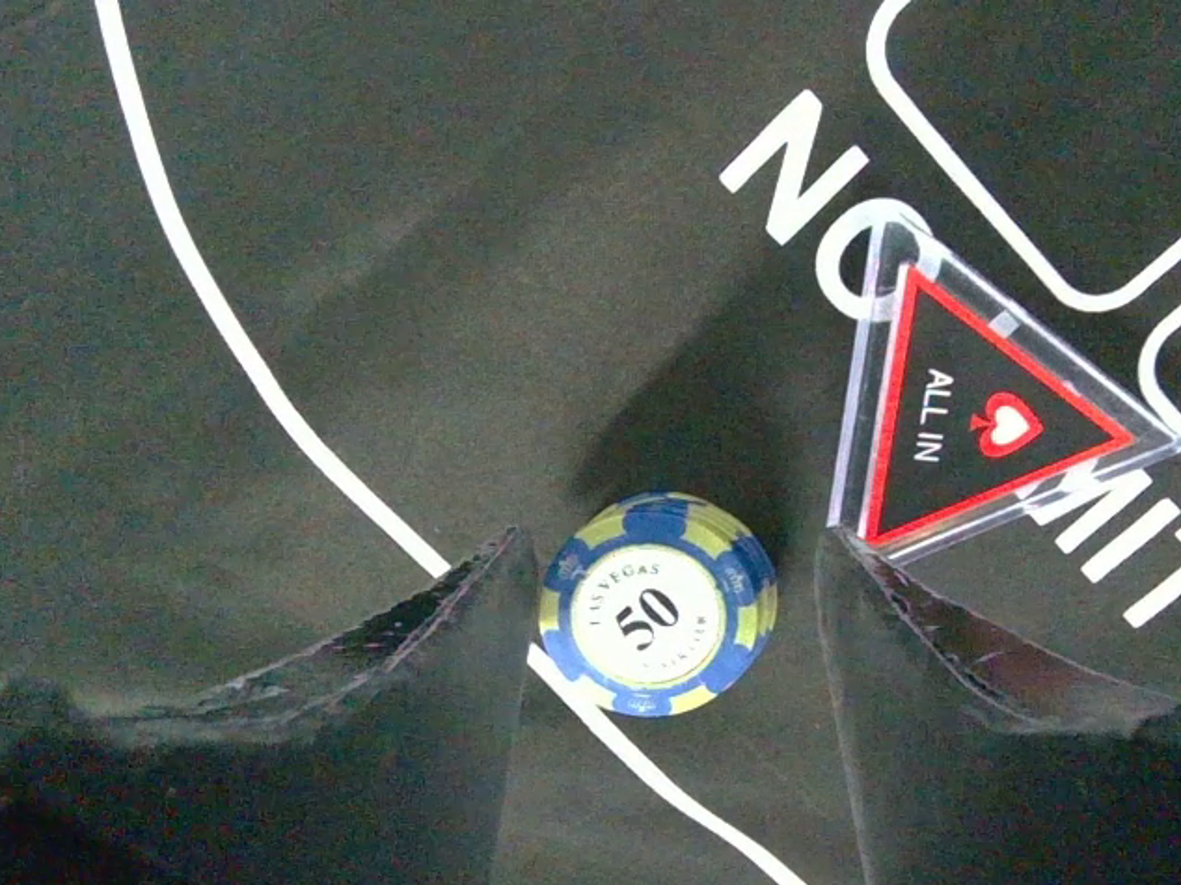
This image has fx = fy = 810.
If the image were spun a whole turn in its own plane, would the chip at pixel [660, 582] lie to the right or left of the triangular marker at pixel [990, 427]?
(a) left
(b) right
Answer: (a)
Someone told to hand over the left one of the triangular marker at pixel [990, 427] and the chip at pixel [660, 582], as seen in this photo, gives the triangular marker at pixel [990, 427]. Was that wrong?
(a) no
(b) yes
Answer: (b)
